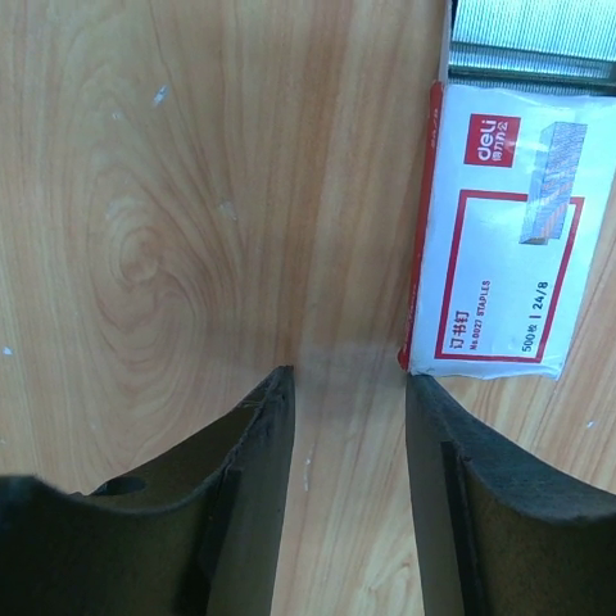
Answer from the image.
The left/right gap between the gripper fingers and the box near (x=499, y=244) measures 33 millimetres to the right.
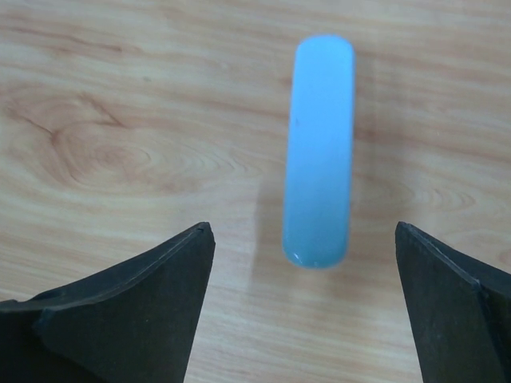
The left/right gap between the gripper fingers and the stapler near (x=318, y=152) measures 12 millimetres to the right.
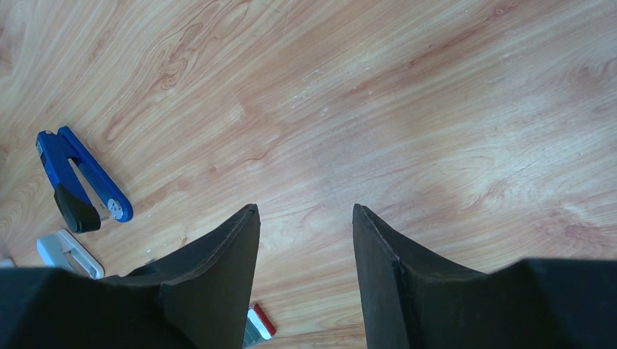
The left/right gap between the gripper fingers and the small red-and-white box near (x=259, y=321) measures 43 millimetres to the left.
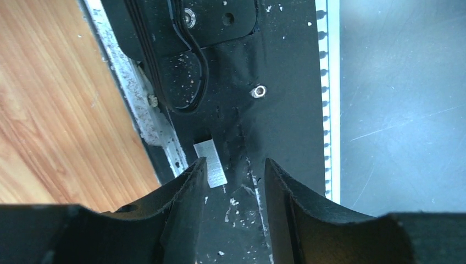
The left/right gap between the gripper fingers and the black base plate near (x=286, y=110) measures 33 millimetres to the right.
